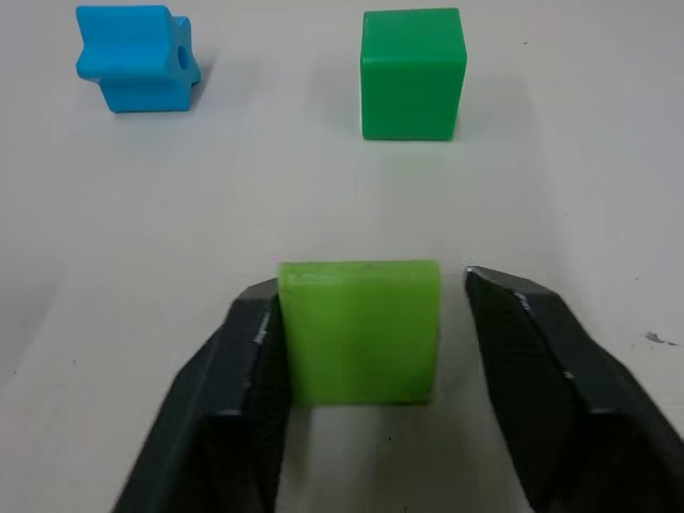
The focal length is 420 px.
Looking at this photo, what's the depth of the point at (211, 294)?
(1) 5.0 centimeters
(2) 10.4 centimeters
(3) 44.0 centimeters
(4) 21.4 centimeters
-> (2) 10.4 centimeters
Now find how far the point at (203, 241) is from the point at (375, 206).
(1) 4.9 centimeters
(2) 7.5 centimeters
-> (1) 4.9 centimeters
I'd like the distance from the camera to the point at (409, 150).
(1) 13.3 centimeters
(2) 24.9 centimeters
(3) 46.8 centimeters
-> (1) 13.3 centimeters
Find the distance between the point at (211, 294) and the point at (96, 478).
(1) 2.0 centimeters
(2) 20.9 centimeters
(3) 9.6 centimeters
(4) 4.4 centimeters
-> (4) 4.4 centimeters
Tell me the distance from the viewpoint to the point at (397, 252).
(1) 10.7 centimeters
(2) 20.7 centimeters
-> (1) 10.7 centimeters
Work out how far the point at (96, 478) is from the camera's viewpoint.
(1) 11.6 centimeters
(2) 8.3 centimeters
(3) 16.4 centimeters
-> (2) 8.3 centimeters
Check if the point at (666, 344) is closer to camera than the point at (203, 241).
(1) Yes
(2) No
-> (1) Yes
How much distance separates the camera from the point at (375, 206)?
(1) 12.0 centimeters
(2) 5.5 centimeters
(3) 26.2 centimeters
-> (1) 12.0 centimeters
